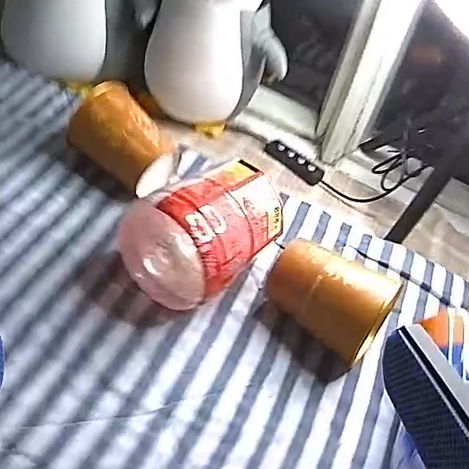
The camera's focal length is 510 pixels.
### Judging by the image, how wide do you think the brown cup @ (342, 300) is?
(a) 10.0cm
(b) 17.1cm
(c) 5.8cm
(c)

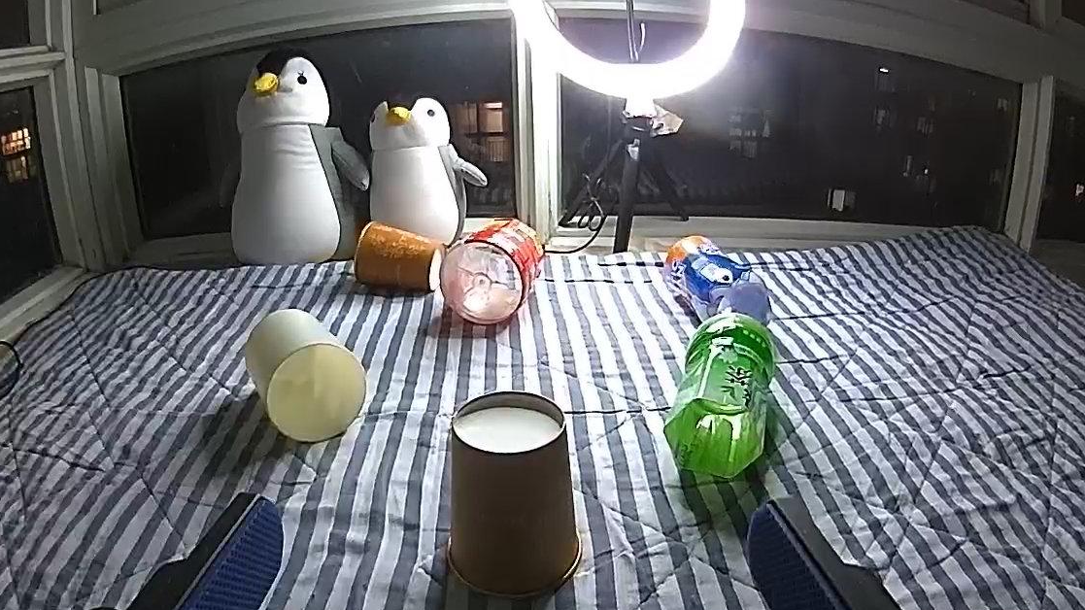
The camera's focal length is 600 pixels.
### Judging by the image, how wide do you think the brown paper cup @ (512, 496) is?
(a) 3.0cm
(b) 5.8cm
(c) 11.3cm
(b)

